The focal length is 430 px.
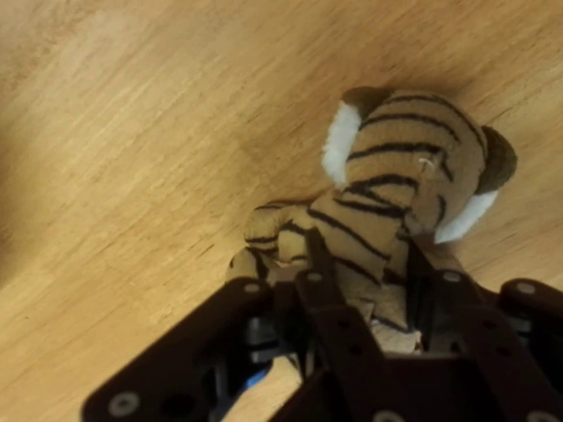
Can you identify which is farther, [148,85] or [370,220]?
[148,85]

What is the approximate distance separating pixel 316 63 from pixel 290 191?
6.0 centimetres

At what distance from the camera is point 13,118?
208mm

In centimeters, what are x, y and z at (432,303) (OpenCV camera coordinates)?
(4.4, 2.7, 12.6)

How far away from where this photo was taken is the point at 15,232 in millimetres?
231

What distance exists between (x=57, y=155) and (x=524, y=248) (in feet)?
0.775

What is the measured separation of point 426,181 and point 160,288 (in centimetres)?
15.6

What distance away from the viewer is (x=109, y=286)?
23.9 centimetres

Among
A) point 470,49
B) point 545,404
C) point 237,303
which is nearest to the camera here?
point 545,404

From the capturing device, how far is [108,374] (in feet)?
0.859

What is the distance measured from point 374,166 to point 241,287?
0.070 meters

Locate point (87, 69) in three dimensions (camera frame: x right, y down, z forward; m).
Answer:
(-0.089, -0.065, 0.198)

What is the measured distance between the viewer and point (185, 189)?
8.47 inches

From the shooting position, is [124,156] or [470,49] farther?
[124,156]

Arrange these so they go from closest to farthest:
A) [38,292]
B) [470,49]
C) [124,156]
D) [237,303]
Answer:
[237,303] < [470,49] < [124,156] < [38,292]

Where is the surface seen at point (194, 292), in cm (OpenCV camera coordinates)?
(-4.8, 4.5, 23.7)

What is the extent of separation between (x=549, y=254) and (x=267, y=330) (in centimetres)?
16.7

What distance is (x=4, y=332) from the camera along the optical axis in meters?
0.256

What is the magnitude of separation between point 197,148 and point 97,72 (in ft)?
0.185

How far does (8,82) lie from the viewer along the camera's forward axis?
20.2 cm

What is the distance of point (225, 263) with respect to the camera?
229 millimetres

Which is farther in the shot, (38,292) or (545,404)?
(38,292)

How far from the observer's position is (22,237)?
23.2 cm
